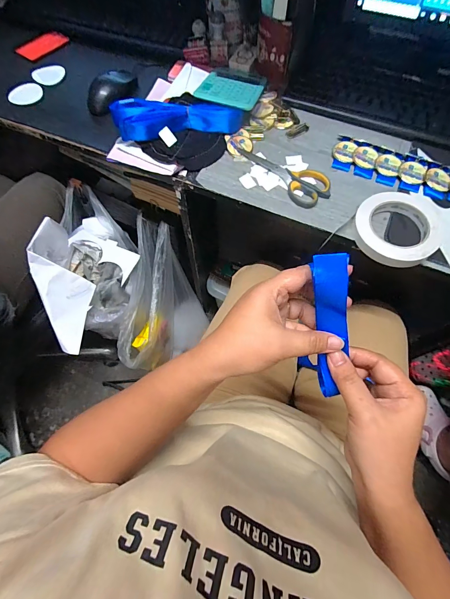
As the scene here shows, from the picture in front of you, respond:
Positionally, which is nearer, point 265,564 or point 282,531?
point 265,564

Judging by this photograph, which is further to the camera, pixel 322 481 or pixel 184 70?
pixel 184 70

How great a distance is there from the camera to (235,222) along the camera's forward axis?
0.649 meters

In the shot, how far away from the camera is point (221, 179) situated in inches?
19.31

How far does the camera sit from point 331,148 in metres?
0.516

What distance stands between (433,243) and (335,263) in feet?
0.856

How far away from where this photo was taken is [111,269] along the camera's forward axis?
666mm

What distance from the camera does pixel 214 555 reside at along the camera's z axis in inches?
7.76

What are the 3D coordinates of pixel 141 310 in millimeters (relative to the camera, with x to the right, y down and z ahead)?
(-192, 24, 712)

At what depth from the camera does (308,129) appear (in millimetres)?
538

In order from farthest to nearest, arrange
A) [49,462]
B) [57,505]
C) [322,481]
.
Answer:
[322,481] → [49,462] → [57,505]

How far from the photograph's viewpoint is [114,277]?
2.162 feet

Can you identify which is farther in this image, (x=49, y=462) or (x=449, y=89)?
(x=449, y=89)

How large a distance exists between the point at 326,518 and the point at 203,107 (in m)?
0.572

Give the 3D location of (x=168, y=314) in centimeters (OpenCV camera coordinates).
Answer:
(-13.7, 3.5, 75.0)

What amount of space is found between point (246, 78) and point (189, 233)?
0.317 metres

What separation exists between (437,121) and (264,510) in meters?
0.624

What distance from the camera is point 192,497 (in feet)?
0.728

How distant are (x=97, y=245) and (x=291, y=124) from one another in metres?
0.459

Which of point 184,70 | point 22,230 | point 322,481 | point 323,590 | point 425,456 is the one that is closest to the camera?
point 323,590

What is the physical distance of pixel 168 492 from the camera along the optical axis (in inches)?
8.74

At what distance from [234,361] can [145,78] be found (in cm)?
60.6

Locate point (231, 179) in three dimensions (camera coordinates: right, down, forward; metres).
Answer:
(0.010, -0.190, 0.488)
